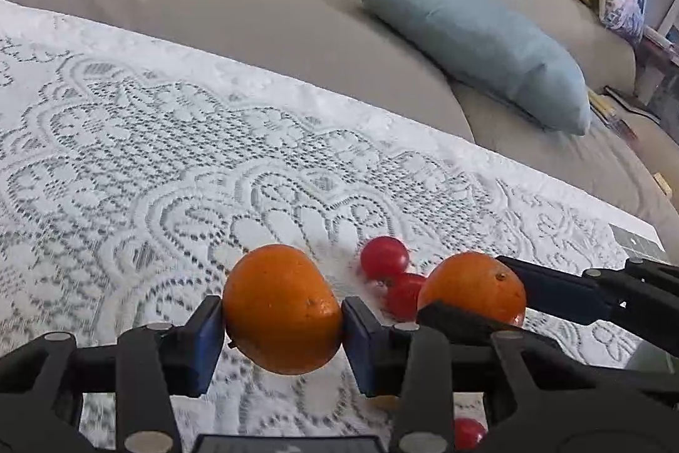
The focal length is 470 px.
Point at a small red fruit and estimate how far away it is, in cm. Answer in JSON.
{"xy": [384, 254], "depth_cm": 28.1}
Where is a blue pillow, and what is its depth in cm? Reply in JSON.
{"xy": [478, 42], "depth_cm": 67.3}
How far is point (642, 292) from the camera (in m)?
0.137
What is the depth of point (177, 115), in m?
0.354
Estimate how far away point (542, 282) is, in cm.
16.7
